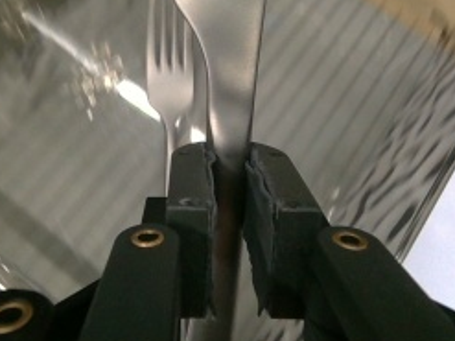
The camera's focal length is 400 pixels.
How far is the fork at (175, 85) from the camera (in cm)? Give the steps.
True size ≈ 2.2 cm
Endpoints: (148, 85), (192, 85)
Size in the image = 192 − 148 = 44 px
Depth = focal length × true size / size in the image = 400 × 2.2 / 44 = 20.0 cm
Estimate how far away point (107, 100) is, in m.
0.201
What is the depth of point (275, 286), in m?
0.076
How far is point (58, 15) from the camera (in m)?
0.211
